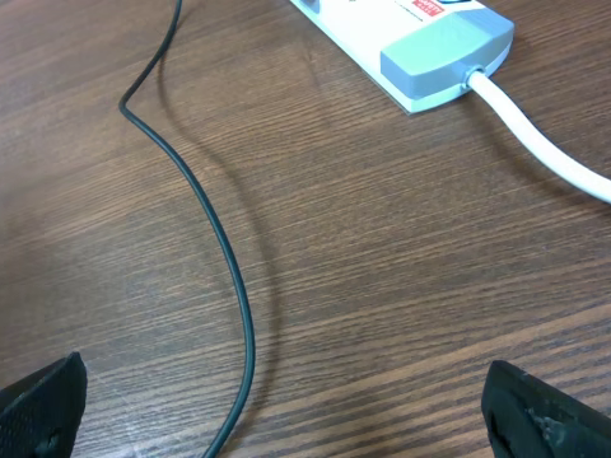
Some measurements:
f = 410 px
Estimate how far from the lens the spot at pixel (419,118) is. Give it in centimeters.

21.4 cm from the camera.

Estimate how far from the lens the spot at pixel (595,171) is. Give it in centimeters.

17.7 cm from the camera.

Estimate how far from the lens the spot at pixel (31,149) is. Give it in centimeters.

28.0 cm from the camera.

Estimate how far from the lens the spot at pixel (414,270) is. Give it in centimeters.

17.2 cm from the camera.

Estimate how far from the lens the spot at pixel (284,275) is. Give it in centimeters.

18.4 cm from the camera.

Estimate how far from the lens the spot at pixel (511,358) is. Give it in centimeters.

14.7 cm from the camera.

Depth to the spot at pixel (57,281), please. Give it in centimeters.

21.1 cm.

